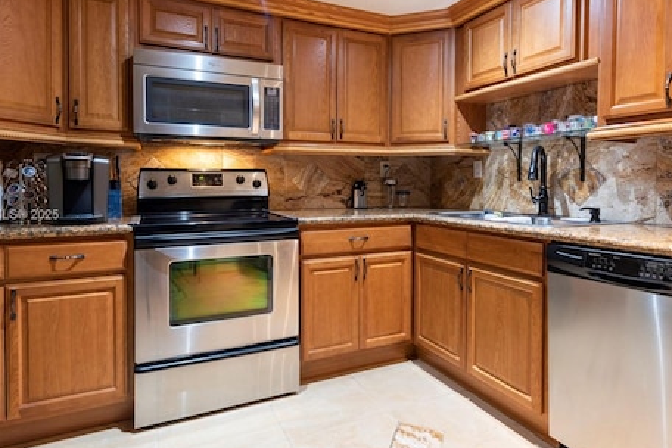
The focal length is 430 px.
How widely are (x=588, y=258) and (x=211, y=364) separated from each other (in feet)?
5.89

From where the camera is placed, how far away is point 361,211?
3.05 m

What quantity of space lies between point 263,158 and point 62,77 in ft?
4.01

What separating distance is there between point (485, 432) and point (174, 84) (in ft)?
7.85

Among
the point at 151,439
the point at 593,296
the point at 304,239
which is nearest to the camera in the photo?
the point at 593,296

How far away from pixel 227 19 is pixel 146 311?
173 centimetres

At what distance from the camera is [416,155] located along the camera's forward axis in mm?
3164

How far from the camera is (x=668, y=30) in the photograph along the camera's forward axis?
5.57ft

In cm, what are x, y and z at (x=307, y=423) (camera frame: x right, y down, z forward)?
(-14, 97, 213)

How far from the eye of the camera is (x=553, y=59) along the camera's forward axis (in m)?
2.18

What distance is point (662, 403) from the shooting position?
1450 millimetres

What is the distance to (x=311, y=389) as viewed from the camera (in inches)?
98.3

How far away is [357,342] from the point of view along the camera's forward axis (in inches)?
104

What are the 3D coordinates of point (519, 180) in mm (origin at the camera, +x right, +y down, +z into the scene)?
(1190, -283, 2785)

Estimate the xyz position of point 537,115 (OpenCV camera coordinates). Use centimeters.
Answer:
(124, -67, 264)

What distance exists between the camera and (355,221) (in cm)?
255

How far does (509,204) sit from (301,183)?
1.44 m

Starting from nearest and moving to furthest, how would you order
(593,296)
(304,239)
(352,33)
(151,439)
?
1. (593,296)
2. (151,439)
3. (304,239)
4. (352,33)

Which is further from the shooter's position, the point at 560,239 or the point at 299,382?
the point at 299,382

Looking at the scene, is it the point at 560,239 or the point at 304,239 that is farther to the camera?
the point at 304,239

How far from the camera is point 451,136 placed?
2.93 meters

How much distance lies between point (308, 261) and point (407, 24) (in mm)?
1782
